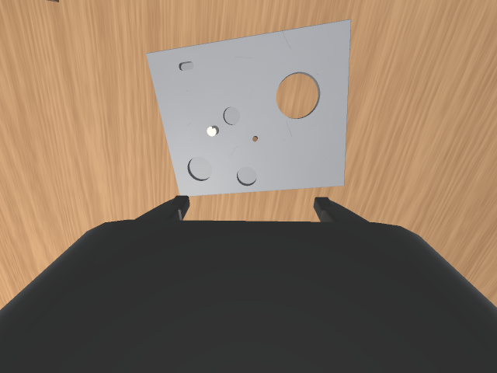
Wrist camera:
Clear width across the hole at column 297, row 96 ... 1.5 inches
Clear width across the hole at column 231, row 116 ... 0.6 inches
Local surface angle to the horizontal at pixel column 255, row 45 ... 0 deg
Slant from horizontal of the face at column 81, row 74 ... 0 deg
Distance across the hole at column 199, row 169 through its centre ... 1.0 inches
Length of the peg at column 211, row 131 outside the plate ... 0.4 inches
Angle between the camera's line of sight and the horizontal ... 69 deg
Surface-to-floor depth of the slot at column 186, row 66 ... 0.2 inches
